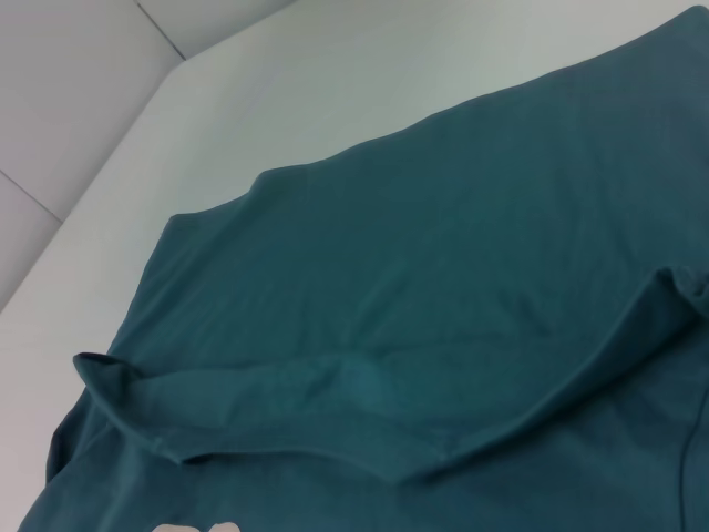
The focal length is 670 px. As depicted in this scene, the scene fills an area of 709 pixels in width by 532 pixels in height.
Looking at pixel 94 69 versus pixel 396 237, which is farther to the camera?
pixel 94 69

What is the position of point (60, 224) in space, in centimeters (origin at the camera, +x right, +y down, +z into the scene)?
(-42.9, -6.2, 96.6)

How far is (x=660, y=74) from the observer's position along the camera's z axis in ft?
1.388

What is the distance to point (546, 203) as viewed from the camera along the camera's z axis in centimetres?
40.8

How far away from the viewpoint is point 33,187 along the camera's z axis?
939 mm

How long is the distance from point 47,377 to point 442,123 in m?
0.449

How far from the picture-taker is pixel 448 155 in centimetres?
50.1

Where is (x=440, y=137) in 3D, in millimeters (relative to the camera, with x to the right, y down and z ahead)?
(62, -101, 523)

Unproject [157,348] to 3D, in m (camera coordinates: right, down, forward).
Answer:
(-0.170, 0.068, 0.564)

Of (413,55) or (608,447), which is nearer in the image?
(608,447)

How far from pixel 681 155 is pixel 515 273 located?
10.9 cm

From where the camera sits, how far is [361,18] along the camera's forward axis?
792 mm

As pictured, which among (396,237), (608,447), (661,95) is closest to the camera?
(608,447)

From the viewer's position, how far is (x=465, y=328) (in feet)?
1.242

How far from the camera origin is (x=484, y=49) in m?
0.577

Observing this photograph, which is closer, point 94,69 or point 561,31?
point 561,31

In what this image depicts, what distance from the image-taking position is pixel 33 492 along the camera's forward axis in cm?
53.7

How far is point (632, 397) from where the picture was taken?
0.295 metres

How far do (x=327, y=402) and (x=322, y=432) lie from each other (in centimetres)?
2.0

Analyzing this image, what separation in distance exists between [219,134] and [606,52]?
1.591ft

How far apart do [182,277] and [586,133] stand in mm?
376

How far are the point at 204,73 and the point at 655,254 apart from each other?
0.831 m

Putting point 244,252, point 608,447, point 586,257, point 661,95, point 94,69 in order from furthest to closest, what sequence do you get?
point 94,69 → point 244,252 → point 661,95 → point 586,257 → point 608,447
